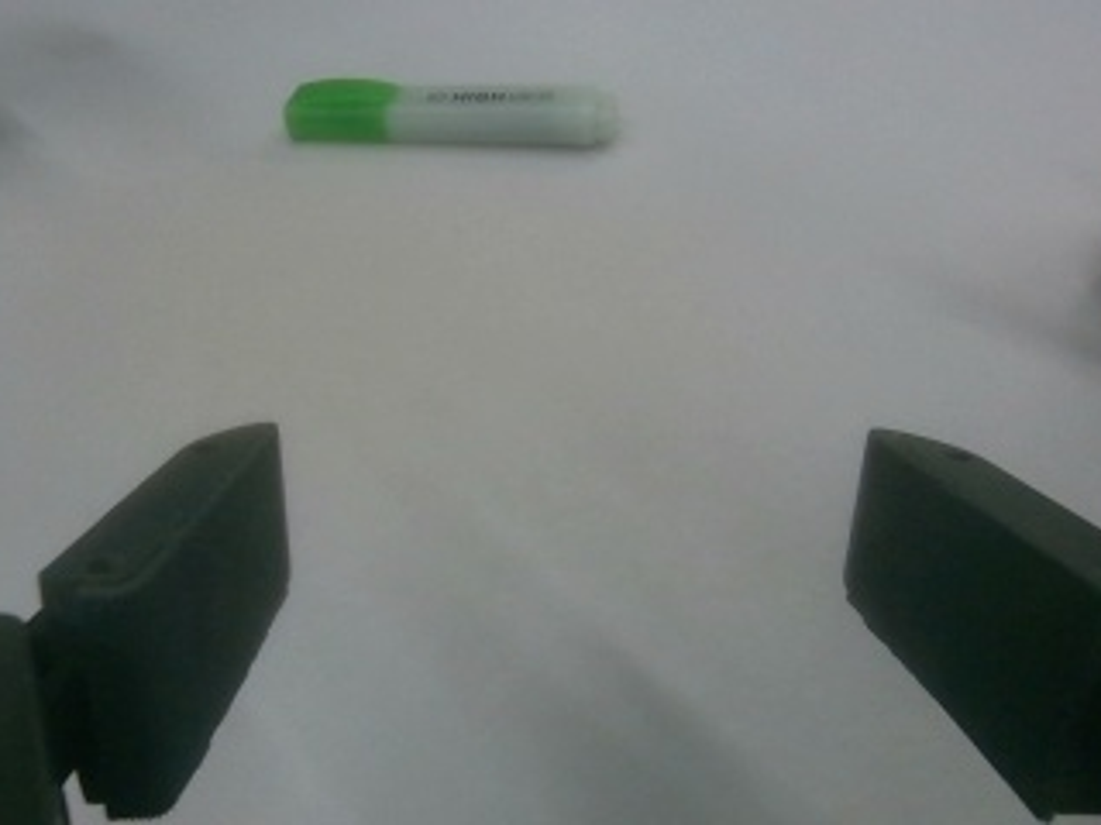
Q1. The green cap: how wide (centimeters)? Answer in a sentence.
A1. My estimate is 2.3 centimeters.

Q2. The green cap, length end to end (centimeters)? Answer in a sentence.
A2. It's 3.6 centimeters long.

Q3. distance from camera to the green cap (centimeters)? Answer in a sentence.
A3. I'd say 27.1 centimeters.

